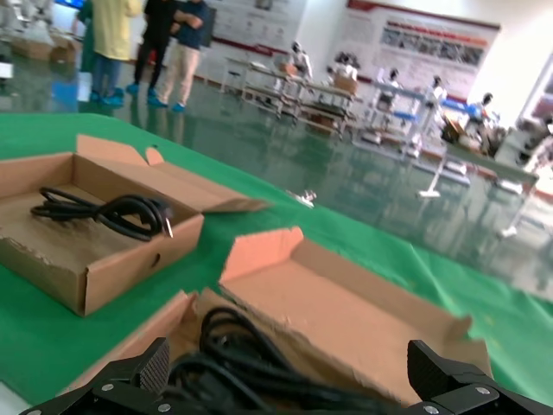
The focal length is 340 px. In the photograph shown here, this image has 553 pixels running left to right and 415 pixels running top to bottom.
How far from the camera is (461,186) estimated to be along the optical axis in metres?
3.907

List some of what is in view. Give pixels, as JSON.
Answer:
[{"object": "cords", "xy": [251, 364]}]

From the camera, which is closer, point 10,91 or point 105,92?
point 10,91

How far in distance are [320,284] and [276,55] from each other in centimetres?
453.6

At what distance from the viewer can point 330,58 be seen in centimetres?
433.9

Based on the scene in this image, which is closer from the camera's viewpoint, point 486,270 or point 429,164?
point 486,270

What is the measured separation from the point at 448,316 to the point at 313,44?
15.052 feet

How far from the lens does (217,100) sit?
441.2 centimetres

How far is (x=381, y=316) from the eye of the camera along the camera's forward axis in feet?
1.359

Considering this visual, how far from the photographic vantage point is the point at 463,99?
12.714 ft

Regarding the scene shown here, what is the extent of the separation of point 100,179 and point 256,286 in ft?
0.923

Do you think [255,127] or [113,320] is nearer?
[113,320]

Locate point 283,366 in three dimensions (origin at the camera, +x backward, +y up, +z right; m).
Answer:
(-0.274, -0.128, 0.005)

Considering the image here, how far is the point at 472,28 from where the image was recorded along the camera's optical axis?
3790 millimetres

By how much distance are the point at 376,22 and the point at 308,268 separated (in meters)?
4.512

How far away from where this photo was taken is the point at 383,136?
13.886ft

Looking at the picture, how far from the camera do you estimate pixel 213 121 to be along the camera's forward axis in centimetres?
353.1

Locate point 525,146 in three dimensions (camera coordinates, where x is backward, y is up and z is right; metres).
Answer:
(-2.540, 0.473, 1.878)
